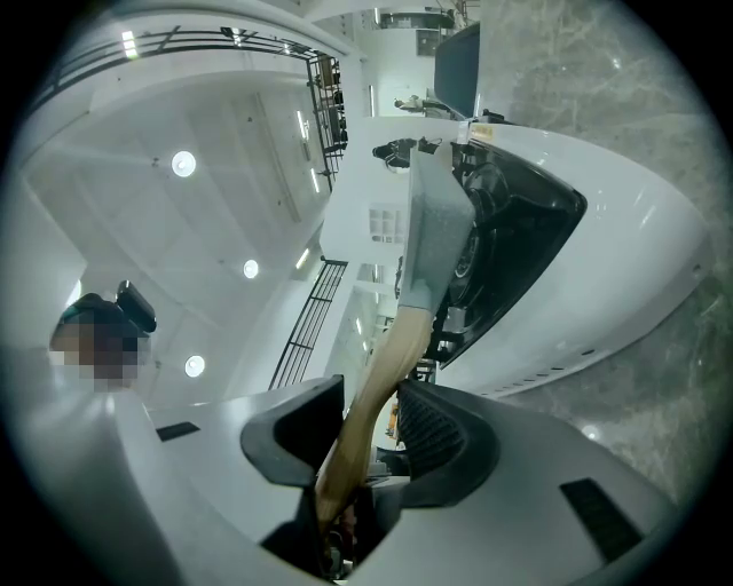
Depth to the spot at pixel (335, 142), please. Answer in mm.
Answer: 3934 mm.
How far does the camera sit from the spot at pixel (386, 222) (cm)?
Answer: 392.4 cm.
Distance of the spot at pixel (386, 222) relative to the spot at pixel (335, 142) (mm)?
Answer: 2964 mm.
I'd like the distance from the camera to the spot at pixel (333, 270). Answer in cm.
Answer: 557.0 cm.
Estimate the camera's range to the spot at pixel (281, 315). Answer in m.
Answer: 4.797 m.
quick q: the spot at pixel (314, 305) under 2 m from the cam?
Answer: Nope.
